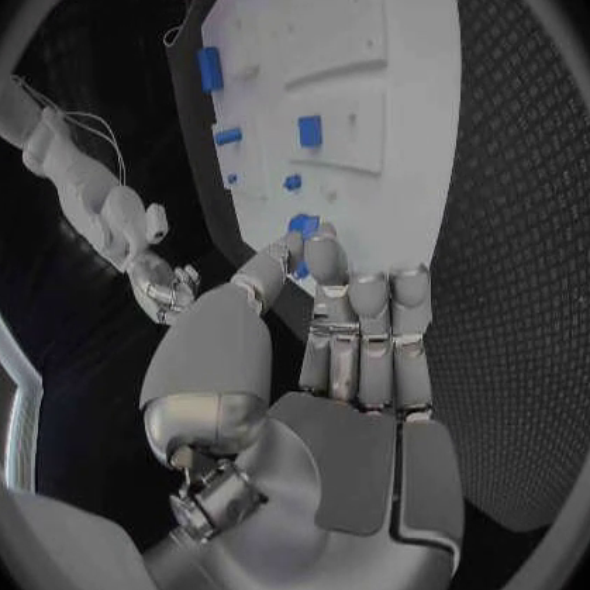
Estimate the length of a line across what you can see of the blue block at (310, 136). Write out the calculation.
Actual size ~ 2.1 cm
Edges: (310, 116), (310, 147)
Size in pixels = 147 - 116 = 31 px
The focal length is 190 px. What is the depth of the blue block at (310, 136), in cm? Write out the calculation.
Distance = focal length * actual size / size in pixels = 190 * 2.1 / 31 = 12.9 cm
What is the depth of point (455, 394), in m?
0.149
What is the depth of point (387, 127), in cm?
11.2
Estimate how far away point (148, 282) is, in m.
0.242
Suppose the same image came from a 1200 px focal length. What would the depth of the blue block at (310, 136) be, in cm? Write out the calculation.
Distance = focal length * actual size / size in pixels = 1200 * 2.1 / 31 = 81.3 cm
